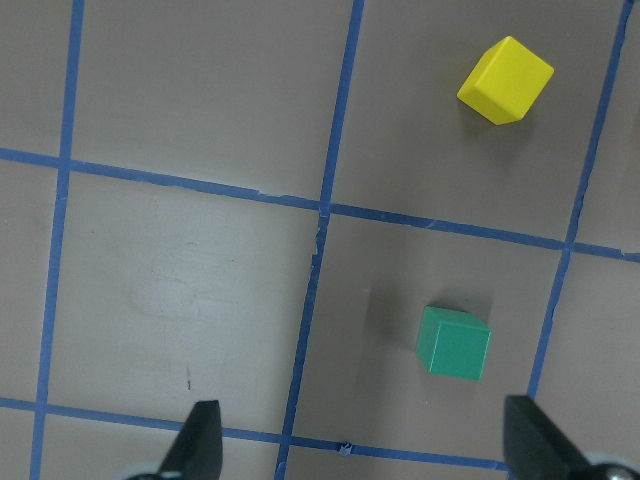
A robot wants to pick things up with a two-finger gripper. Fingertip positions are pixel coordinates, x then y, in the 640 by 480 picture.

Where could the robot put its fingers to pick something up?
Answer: [[470, 52], [531, 111]]

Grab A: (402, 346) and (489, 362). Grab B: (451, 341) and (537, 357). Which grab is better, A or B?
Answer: A

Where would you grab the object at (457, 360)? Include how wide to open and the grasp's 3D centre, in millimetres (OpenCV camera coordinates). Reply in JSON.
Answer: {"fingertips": [[416, 366], [479, 309]], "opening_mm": 82, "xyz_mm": [120, 92, 446]}

